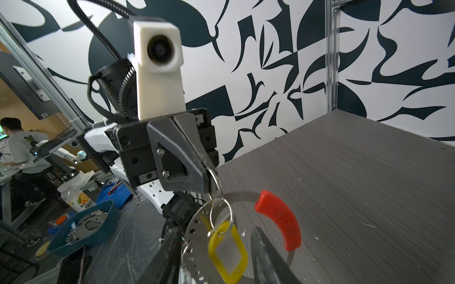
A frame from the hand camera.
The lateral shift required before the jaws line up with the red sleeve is 5.0 cm right.
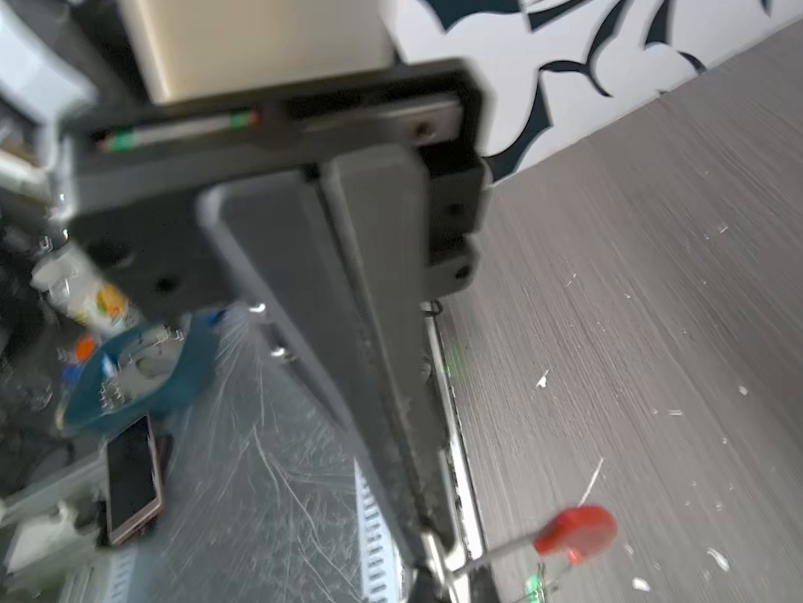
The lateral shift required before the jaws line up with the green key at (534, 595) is 7.0 cm right.
